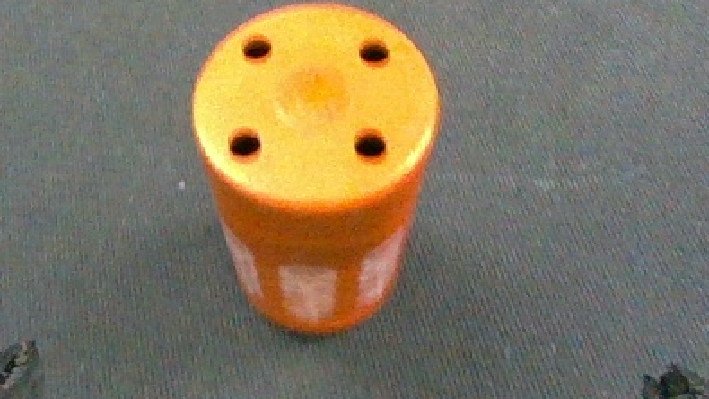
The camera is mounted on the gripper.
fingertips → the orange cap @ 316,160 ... 3 cm
